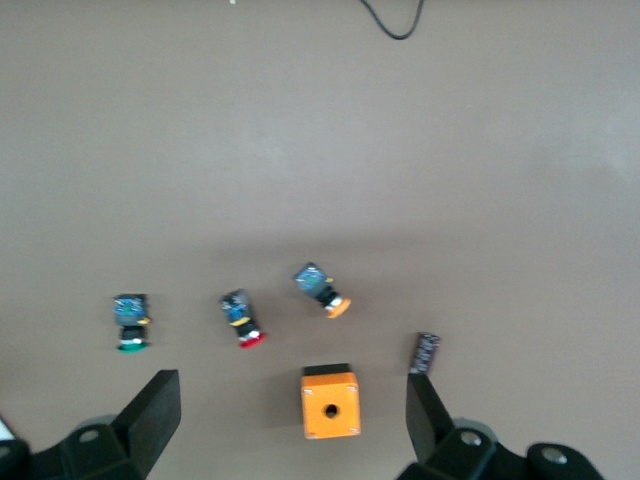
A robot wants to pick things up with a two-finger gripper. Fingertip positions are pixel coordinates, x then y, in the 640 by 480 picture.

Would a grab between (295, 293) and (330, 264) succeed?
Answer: Yes

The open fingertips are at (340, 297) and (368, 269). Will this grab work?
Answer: No

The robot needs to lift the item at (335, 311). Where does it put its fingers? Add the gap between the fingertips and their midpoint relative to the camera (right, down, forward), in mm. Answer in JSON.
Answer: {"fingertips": [[308, 301], [336, 273]], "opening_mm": 57, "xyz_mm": [0, 66, 559]}

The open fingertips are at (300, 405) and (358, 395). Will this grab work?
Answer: Yes

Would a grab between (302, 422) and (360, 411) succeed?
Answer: Yes

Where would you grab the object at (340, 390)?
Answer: [[298, 402], [360, 396]]

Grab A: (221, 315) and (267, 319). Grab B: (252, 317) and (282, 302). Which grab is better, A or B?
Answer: A

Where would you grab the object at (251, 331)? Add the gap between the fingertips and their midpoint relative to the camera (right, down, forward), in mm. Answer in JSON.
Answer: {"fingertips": [[228, 323], [259, 310]], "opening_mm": 48, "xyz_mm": [-113, 108, 555]}

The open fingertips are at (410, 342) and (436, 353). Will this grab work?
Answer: Yes

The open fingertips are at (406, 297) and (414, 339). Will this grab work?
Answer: No

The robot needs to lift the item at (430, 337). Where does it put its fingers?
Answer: [[420, 326], [425, 367]]

